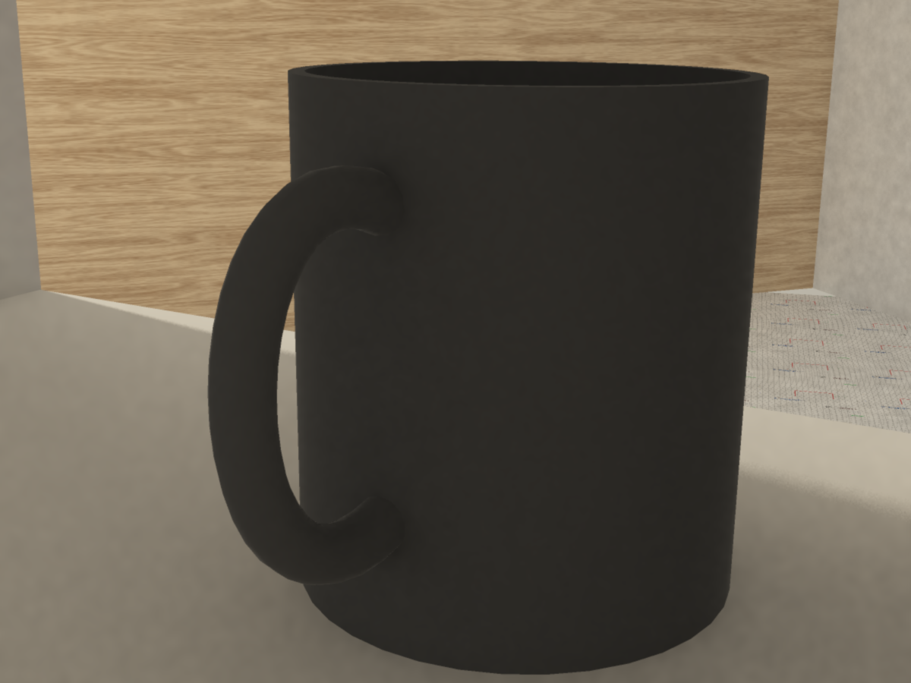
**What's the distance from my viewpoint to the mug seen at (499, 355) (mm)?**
~192mm.

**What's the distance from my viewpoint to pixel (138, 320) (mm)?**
~435mm.

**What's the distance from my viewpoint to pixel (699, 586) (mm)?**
~218mm.

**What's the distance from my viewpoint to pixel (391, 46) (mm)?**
~3986mm.

